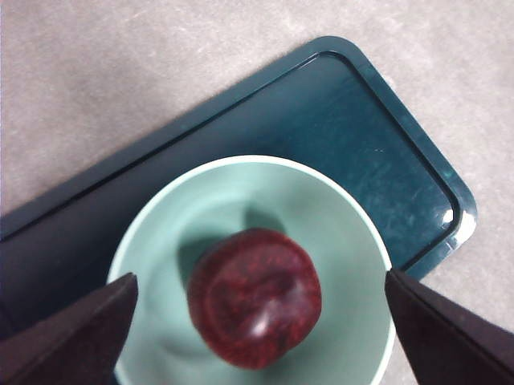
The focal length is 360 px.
Measured side to side, is the plum at (254, 299) larger than 3 cm? Yes or no?
Yes
Camera distance of the pale green bowl at (337, 233)?
Around 18.0 cm
If you measured straight from the pale green bowl at (337, 233) to the plum at (254, 299) with a ruler, what would you get?
Around 5.5 cm
